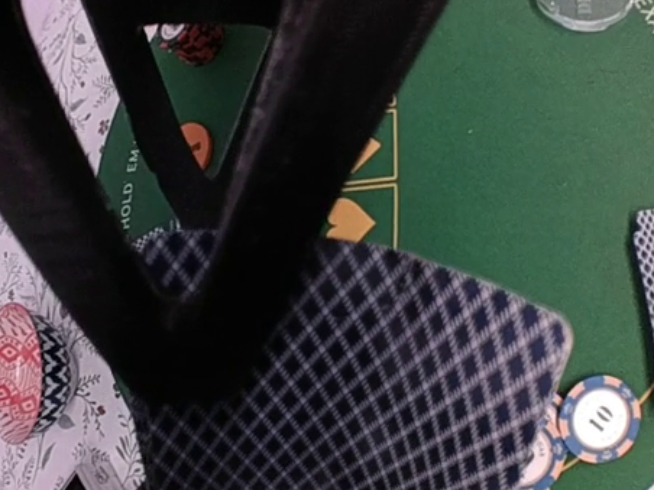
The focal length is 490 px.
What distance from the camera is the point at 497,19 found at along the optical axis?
10.05 inches

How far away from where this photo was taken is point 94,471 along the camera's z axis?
0.315m

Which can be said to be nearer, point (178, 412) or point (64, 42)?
point (178, 412)

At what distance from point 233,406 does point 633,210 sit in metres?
0.219

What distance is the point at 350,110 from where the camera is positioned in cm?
4.5

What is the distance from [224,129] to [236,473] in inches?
11.78

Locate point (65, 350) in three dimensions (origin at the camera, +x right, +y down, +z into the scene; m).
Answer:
(-0.204, 0.083, 0.344)

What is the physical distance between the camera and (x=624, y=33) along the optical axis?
219 millimetres

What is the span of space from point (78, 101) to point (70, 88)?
34mm

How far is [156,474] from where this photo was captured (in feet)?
0.208

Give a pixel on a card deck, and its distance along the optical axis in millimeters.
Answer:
(384, 447), 56 millimeters

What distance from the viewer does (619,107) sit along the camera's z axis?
21.6cm

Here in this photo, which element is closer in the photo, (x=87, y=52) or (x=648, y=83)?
(x=648, y=83)

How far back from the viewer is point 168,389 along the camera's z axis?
6.0 centimetres

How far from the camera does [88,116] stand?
1.407ft

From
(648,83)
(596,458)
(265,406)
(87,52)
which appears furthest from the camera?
(87,52)

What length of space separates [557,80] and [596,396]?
159 mm

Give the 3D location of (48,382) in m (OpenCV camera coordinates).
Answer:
(-0.201, 0.100, 0.310)
